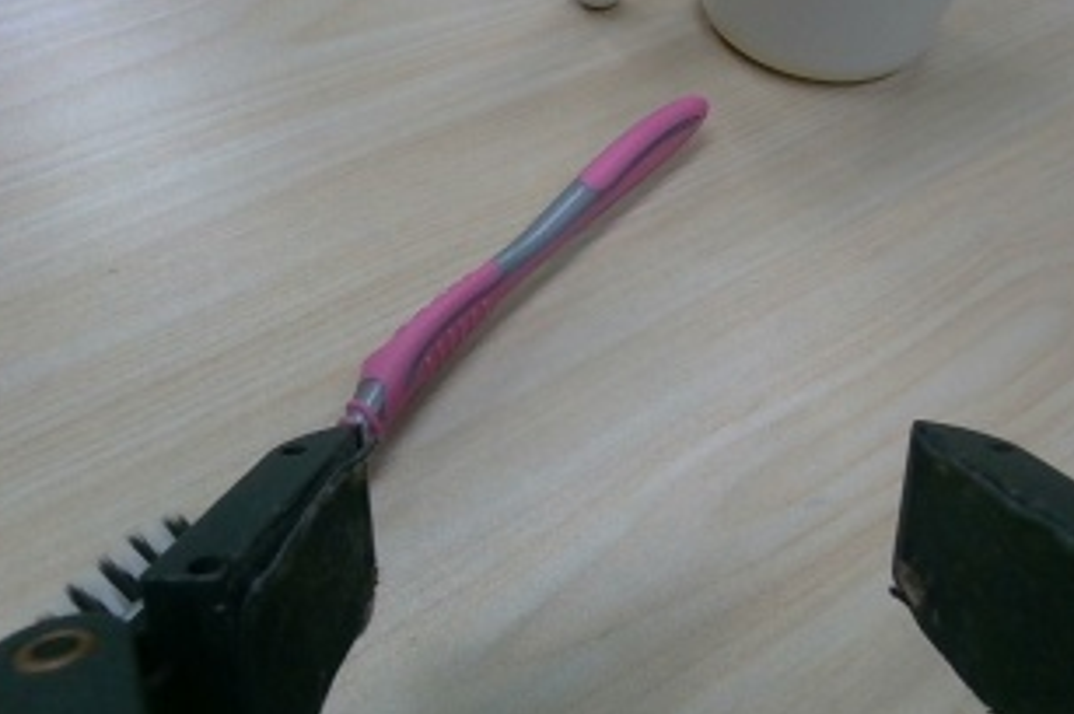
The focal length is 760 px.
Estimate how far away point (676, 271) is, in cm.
17.6
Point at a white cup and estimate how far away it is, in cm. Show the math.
Pixel: (848, 36)
Edges: (725, 36), (932, 36)
Apparent span = 932 - 725 = 207 px
Real span: about 5.7 cm
Distance from the camera = focal length * real span / apparent span = 760 * 5.7 / 207 = 20.9 cm
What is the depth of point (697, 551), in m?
0.141
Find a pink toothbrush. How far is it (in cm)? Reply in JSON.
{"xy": [404, 365], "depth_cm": 15.0}
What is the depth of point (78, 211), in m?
0.175
